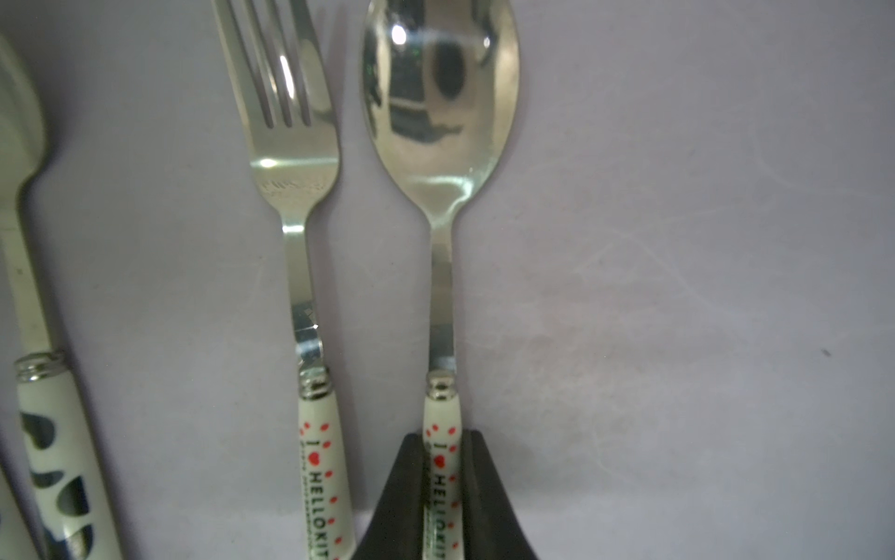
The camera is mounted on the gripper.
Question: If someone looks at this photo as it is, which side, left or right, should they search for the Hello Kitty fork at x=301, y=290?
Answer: Left.

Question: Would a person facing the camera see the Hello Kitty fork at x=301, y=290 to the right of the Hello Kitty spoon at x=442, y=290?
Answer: Yes.

